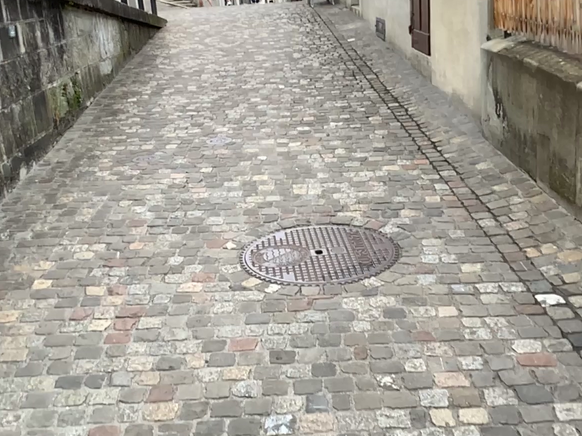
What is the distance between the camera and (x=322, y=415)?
248 centimetres

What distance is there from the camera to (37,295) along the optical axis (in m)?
3.46

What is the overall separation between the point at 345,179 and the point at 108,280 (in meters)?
1.74

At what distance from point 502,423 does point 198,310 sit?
4.39 feet

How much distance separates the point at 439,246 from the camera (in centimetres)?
373

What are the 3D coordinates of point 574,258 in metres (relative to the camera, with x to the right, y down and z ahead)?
(1.24, 0.18, 3.49)

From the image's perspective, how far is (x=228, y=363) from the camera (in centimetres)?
283

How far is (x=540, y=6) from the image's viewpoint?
166 inches

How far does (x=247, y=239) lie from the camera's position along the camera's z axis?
397 cm

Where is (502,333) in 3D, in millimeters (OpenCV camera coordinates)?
(775, 422, 2922)

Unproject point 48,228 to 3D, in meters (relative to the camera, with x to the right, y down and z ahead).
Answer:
(-1.30, 0.05, 4.29)

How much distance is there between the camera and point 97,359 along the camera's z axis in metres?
2.89

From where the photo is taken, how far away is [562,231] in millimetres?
3770

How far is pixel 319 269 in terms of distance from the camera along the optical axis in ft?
11.7
